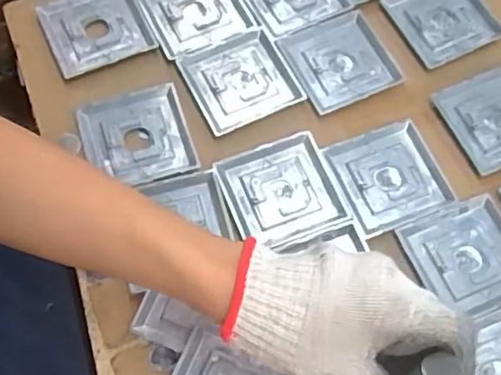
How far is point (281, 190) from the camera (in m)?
0.491
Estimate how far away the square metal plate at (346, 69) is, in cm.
54.3
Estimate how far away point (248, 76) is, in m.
0.533
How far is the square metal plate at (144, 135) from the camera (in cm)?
51.0
